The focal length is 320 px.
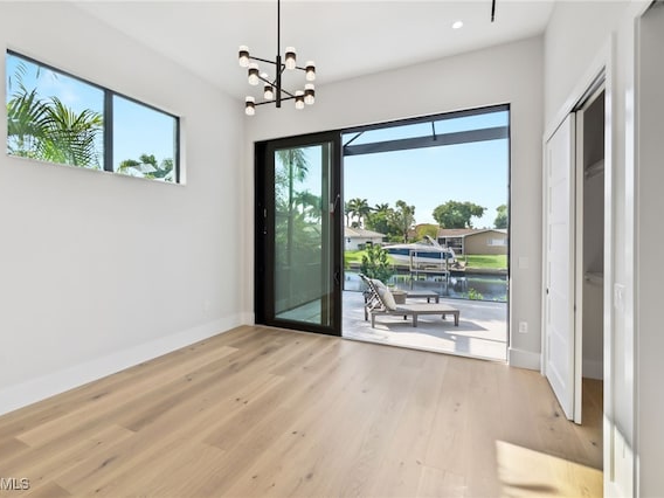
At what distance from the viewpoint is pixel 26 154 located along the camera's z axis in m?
2.37

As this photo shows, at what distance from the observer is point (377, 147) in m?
5.86

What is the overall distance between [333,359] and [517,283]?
196 cm

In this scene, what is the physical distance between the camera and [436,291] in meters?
7.12

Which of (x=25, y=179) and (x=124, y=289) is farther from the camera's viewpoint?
(x=124, y=289)

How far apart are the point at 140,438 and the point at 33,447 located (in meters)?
0.60

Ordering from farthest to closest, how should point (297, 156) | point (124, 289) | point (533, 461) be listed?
1. point (297, 156)
2. point (124, 289)
3. point (533, 461)

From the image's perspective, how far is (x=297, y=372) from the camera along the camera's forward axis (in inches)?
118

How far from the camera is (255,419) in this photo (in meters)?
2.20

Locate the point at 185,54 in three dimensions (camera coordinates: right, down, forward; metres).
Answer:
(-1.55, -2.04, 3.34)

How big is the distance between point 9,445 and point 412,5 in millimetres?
4139

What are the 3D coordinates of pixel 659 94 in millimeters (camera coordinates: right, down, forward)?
(1238, -586, 1259)

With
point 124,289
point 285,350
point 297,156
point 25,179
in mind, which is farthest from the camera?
point 297,156

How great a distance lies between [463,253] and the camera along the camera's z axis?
6928 millimetres

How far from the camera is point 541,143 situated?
307cm

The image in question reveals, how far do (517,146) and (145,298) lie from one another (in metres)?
3.98

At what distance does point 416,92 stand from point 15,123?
356 centimetres

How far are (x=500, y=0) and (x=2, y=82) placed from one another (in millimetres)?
3749

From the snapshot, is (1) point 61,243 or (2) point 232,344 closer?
(1) point 61,243

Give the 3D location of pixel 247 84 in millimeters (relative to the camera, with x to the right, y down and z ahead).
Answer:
(-1069, -2060, 4016)

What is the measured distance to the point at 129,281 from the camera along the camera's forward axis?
121 inches

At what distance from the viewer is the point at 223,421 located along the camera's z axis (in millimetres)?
2164

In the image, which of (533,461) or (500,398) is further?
(500,398)
